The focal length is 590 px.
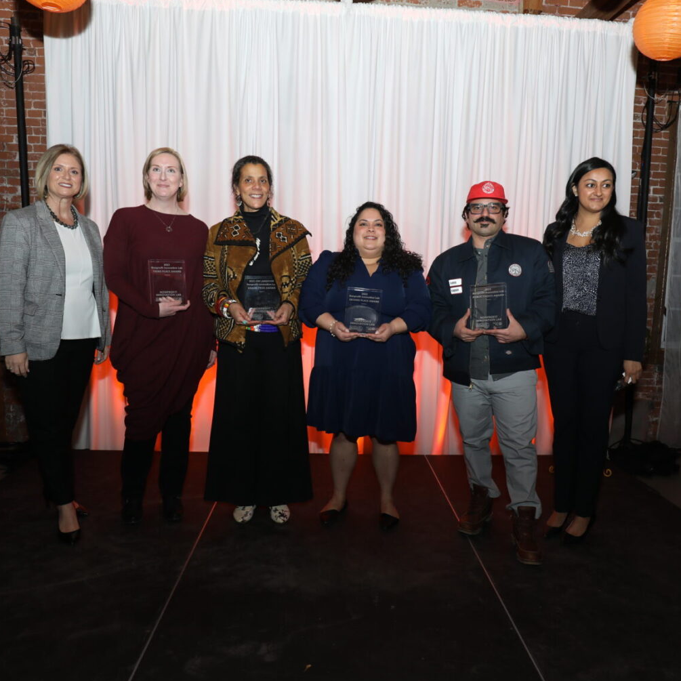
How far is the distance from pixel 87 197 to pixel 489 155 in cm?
263

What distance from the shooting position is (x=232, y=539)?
279 cm

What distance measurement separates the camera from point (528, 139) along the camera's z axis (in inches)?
154

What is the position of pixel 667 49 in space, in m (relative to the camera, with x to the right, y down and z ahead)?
(1.71, -1.52, 3.04)

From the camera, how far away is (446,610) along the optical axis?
2.24 m

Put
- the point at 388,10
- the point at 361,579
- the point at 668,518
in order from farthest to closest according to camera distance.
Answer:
the point at 388,10 → the point at 668,518 → the point at 361,579

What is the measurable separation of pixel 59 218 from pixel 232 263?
2.55 feet

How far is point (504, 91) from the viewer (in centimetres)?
385

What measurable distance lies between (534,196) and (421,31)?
129cm

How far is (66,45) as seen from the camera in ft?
12.1

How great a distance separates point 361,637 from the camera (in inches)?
81.8

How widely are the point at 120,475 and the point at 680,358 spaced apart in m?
3.94

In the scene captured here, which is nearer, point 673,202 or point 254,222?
point 254,222

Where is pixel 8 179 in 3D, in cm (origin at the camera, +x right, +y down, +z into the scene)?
(-226, -110, 411)

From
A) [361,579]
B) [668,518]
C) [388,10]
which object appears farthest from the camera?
[388,10]

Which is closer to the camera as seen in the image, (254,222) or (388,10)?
(254,222)

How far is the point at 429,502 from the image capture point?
328 centimetres

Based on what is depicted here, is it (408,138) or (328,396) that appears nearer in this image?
(328,396)

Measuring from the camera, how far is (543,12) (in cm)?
417

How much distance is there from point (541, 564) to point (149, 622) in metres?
1.61

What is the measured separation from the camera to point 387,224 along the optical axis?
108 inches

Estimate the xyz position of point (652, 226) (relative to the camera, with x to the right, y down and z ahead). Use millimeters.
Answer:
(2305, -841, 4312)

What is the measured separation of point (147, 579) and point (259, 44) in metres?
3.12
